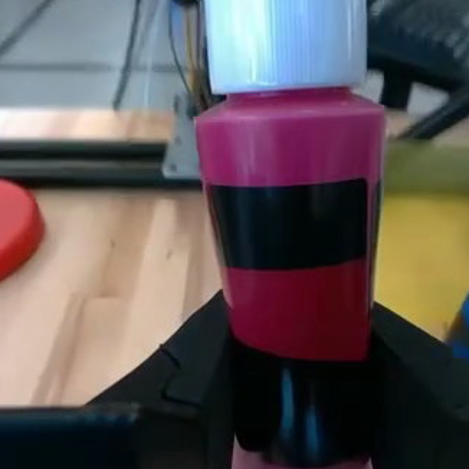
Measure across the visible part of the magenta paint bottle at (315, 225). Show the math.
Physical size ~ 2.7 cm
Opposite edges: (213, 225), (376, 225)
Size in the image = 376 - 213 = 163 px
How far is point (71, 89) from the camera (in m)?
2.449
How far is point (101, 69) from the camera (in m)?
2.626
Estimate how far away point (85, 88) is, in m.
2.465
